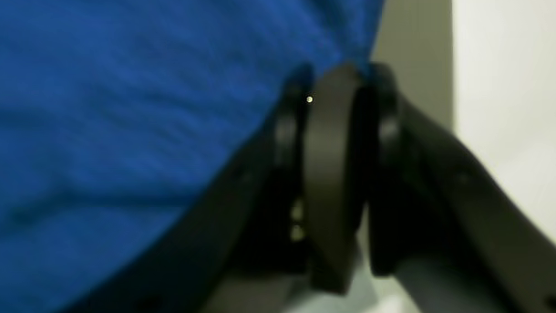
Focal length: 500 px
### What's the z-distance of point (430, 16) from the camera? [inches]
The depth is 6.2 inches.

### From this vantage point, how far off is point (403, 17)? [inches]
Its depth is about 6.3 inches.

### If I'm looking through this camera, how far away is point (420, 172)? [inches]
Looks like 3.2 inches.

